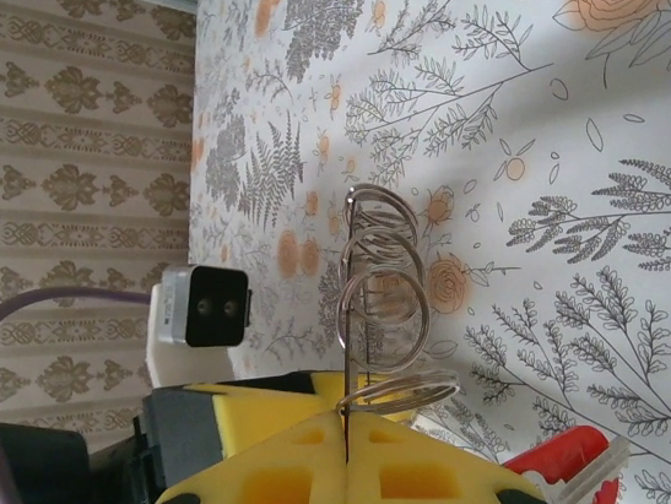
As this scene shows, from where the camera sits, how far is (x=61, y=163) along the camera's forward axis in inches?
27.40

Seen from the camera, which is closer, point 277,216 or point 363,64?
point 363,64

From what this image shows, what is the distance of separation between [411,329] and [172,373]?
4.87 inches

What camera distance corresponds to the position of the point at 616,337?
0.520 feet

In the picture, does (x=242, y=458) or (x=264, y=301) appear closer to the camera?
(x=242, y=458)

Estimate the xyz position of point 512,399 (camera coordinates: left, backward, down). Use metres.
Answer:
(-0.073, -0.195, 0.061)

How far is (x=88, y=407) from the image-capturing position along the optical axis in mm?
720

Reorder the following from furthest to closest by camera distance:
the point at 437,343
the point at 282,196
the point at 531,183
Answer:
the point at 282,196, the point at 437,343, the point at 531,183

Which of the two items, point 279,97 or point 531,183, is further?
point 279,97

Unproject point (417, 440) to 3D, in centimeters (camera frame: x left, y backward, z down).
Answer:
(-1.3, -7.6, 3.0)

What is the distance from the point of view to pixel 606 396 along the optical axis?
161 mm

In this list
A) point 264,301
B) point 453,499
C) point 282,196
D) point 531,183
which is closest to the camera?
point 453,499

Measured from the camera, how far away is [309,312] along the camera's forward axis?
0.36 m

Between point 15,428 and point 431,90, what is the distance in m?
0.27

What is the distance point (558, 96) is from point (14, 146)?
72.7 centimetres

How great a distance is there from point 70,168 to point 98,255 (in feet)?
0.44

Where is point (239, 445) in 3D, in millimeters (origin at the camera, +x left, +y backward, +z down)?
(32, -161, 65)

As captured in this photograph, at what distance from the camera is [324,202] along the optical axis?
1.119 ft

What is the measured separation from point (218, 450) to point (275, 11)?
1.286 ft

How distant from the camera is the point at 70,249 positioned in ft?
2.31

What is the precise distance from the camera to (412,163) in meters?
0.26

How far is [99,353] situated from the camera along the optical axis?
0.73m

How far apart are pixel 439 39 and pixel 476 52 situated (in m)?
0.03
